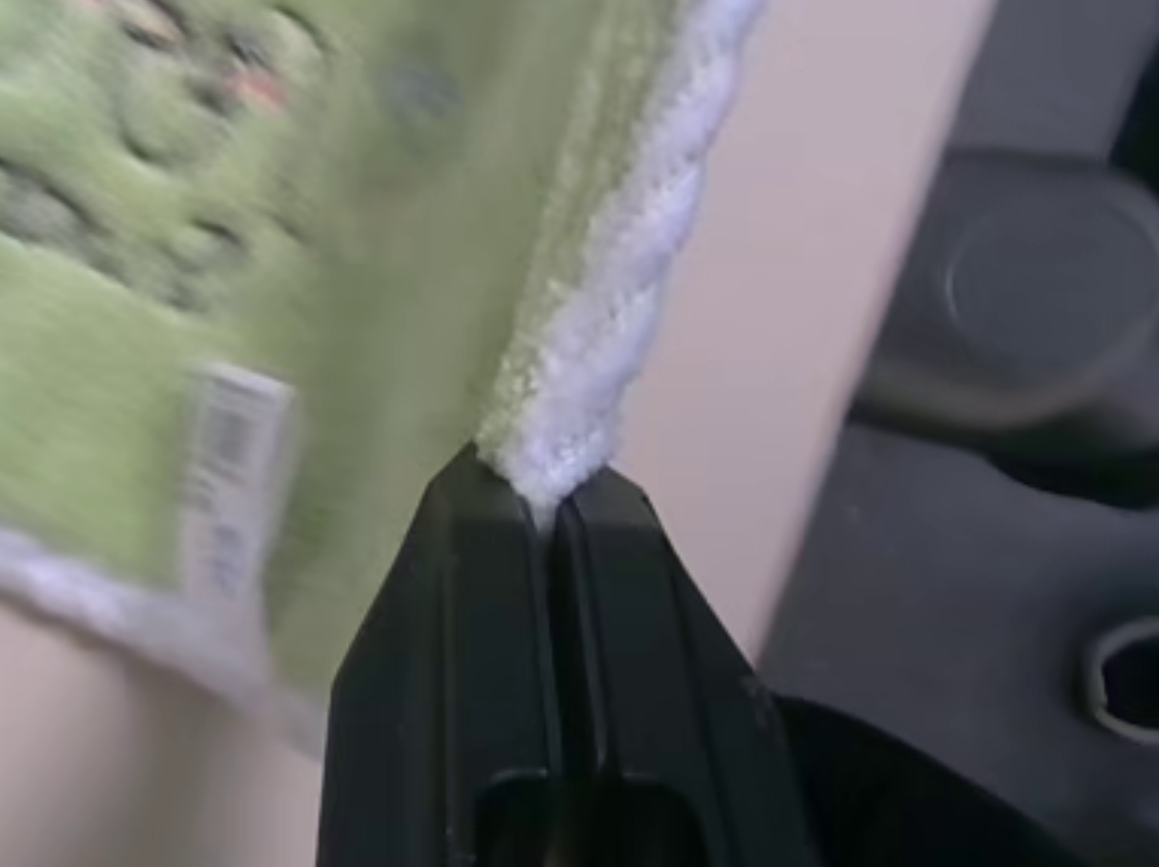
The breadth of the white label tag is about 1.5 cm.
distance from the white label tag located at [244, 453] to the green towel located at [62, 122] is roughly 5.3 cm
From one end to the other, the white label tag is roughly 3.9 cm.
